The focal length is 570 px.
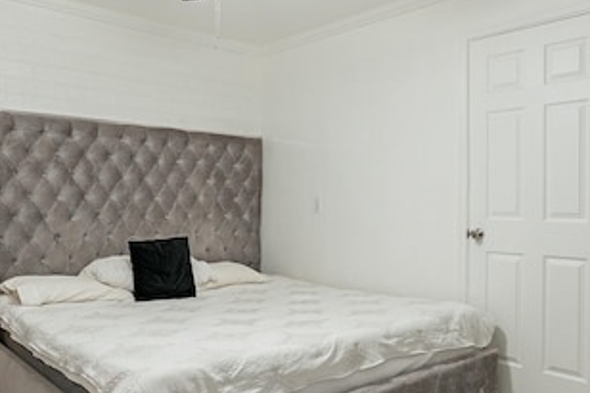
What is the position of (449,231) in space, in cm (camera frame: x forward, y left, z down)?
(359, -97, 22)

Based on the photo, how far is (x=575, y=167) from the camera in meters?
3.05

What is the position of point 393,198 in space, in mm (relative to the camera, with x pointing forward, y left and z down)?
(3924, -674, 15)

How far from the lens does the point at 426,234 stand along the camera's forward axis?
12.2 ft

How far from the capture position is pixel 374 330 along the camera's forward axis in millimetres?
2615

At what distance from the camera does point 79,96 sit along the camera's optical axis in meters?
3.97

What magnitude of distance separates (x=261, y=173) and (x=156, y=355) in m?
2.96

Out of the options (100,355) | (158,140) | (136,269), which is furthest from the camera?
(158,140)

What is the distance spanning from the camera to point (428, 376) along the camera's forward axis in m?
2.78

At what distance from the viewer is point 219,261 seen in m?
4.59

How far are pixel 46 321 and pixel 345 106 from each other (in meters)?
2.54

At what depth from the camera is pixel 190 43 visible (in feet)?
15.0

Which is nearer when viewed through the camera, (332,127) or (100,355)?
(100,355)

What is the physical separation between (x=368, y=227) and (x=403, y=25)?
1.41 m

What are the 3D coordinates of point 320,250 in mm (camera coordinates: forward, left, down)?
(4416, -195, 419)

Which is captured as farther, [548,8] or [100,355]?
[548,8]

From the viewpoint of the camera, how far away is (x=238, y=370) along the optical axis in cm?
207

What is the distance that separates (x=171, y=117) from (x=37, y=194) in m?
1.23

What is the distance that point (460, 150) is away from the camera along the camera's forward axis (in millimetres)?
3529

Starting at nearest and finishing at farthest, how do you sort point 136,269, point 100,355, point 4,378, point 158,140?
point 100,355 → point 4,378 → point 136,269 → point 158,140

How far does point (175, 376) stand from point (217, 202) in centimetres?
274

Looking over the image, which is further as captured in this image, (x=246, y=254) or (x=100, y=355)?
(x=246, y=254)

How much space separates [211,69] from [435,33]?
190 cm
